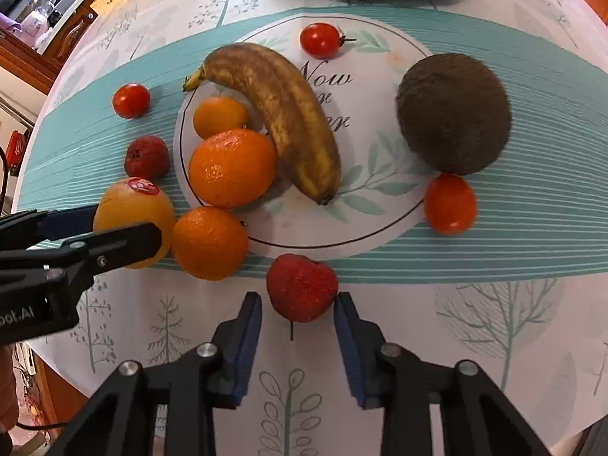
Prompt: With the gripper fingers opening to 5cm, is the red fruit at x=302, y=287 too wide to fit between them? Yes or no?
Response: no

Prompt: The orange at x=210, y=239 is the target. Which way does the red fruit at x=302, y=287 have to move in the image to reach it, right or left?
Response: left

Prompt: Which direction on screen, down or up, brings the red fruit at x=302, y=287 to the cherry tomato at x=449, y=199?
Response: up

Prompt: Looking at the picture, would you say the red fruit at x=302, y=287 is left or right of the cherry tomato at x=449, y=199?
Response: left

